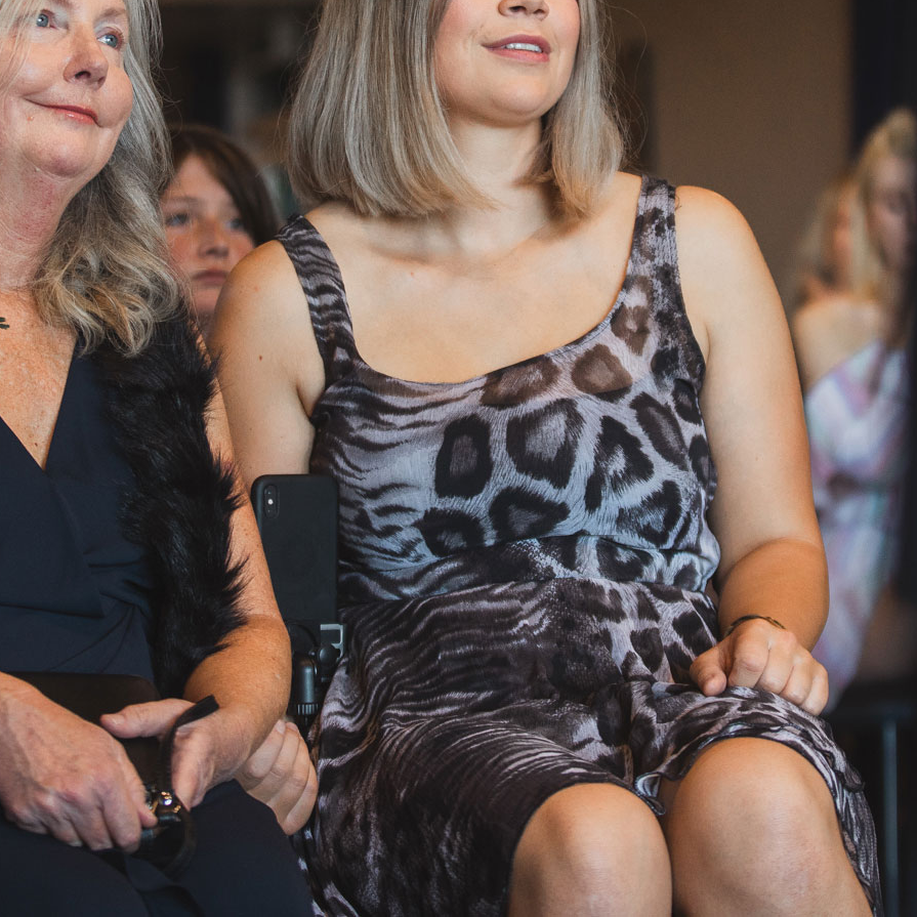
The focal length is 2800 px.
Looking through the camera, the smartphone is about 2.3m away.
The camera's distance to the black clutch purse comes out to 2.0m.
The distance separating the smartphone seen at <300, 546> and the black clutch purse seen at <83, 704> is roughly 0.3m.
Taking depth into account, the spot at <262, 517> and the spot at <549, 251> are 0.4m apart.
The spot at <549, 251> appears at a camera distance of 2.5m.
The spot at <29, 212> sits 2.3m from the camera.
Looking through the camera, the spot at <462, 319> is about 2.4m away.
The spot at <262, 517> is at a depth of 2.3m.
